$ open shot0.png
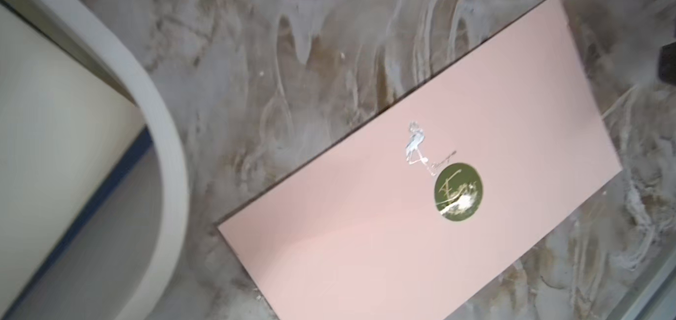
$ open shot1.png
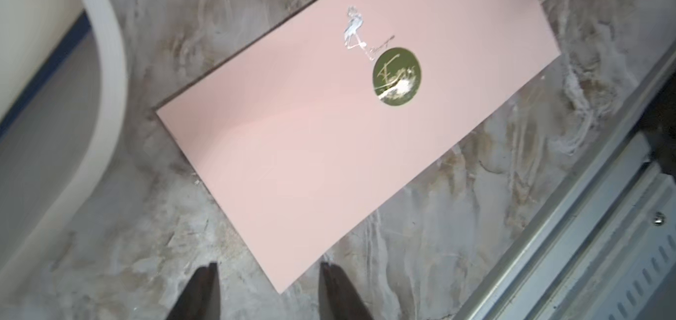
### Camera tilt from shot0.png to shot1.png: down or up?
down

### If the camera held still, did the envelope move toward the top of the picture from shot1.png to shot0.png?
no

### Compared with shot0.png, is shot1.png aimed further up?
no

